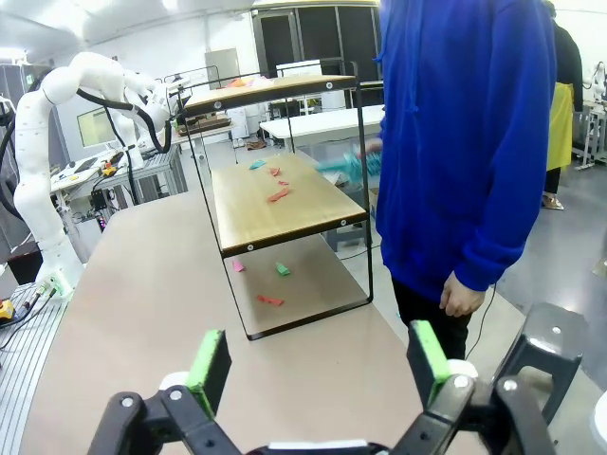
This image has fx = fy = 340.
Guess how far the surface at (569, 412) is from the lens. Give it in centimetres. It's about 89.5 cm away.
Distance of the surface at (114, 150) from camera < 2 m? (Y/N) N
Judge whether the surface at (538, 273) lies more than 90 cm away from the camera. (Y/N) Y
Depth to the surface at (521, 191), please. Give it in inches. I'd say 17.1 in.
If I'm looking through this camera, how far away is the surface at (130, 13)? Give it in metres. I'd say 3.824 m.
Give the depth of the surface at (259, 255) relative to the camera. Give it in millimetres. Roughly 716 mm.
